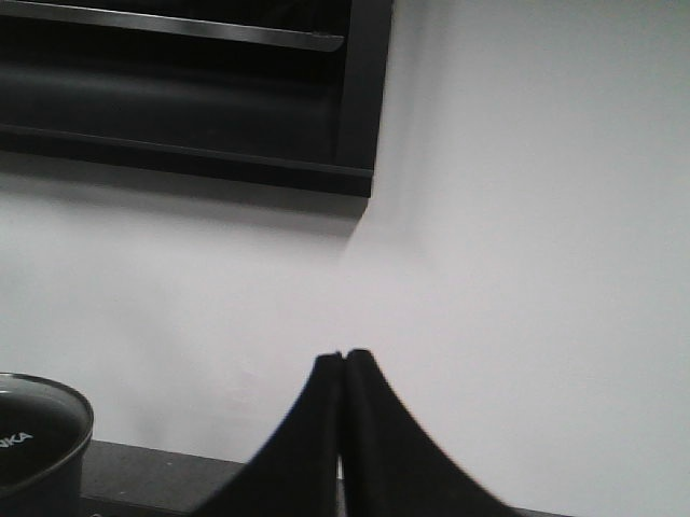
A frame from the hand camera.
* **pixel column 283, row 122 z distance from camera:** 47.5 cm
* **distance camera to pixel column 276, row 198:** 52.4 cm
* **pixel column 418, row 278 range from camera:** 53.1 cm
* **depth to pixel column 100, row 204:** 53.6 cm
